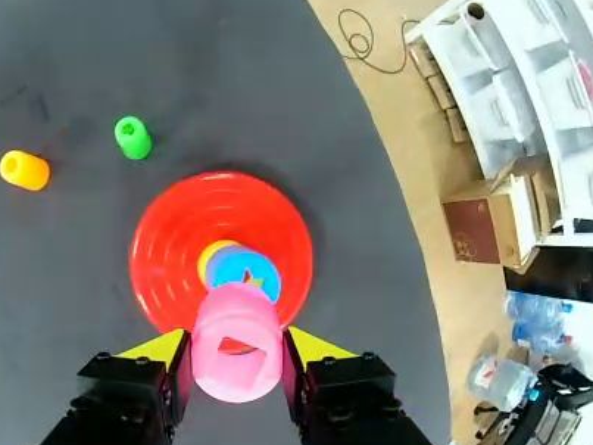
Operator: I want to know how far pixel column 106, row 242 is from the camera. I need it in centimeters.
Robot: 24.9 centimeters
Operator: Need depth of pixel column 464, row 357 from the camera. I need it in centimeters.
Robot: 139.2 centimeters
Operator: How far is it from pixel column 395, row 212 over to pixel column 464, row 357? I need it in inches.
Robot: 59.3 inches
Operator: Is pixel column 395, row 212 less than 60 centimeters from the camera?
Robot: yep
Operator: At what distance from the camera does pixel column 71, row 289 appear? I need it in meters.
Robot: 0.235 meters
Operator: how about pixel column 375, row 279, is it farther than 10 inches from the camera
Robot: yep
